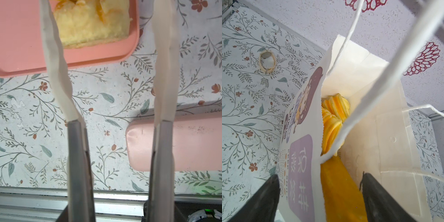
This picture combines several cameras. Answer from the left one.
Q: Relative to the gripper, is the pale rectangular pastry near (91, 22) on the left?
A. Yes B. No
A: A. Yes
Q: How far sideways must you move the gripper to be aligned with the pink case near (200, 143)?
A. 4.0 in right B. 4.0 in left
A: A. 4.0 in right
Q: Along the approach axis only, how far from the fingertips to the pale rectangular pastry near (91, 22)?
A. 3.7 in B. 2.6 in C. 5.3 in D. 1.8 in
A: C. 5.3 in
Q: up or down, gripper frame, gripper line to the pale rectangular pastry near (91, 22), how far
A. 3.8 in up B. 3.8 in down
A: A. 3.8 in up
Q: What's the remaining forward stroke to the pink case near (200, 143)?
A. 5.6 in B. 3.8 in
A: B. 3.8 in
